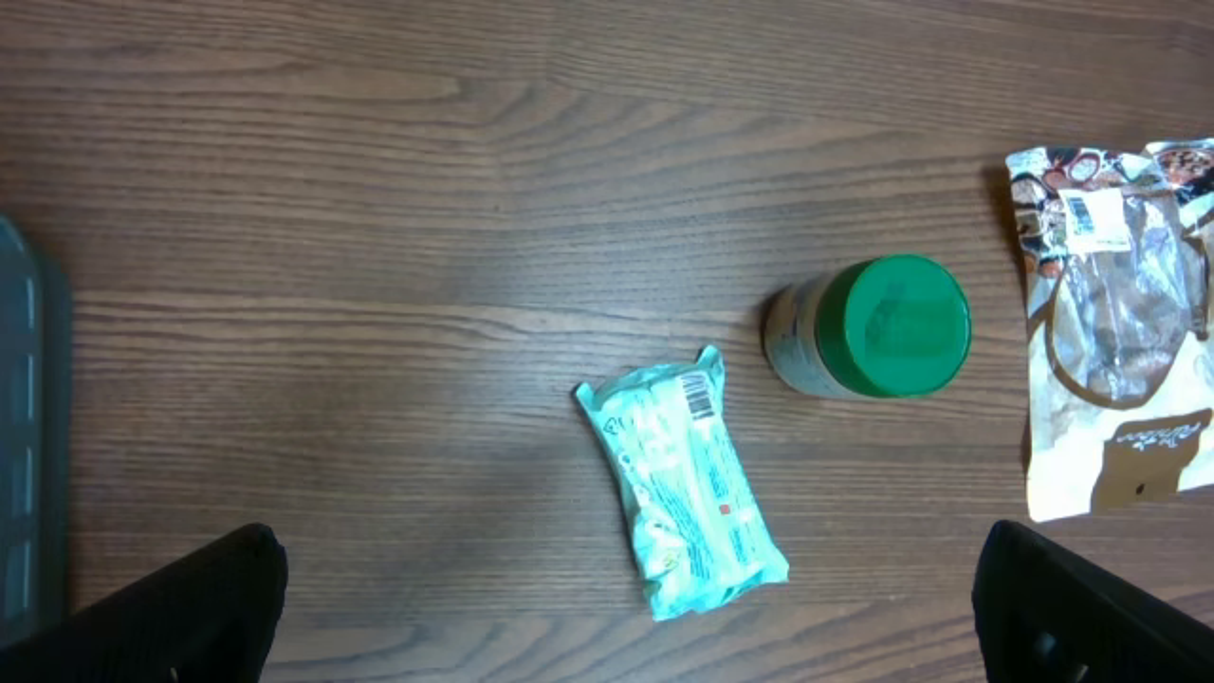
With the gripper camera fixed, should the green-lidded jar be shifted right or left to centre it horizontally?

left

To move the teal packet @ (706, 551) onto the spot where the barcode @ (693, 380) is, which way and how far in camera left/right, up/down and forward/back? Report lengths in mm. Use signs: + is right and up and forward.

-5, 85, 11

Is the green-lidded jar narrow enough to grasp if the fingers open to 36 millimeters?

No.

Relative to the photo, should the green-lidded jar be pushed down or up so it arrives at the teal packet?

down

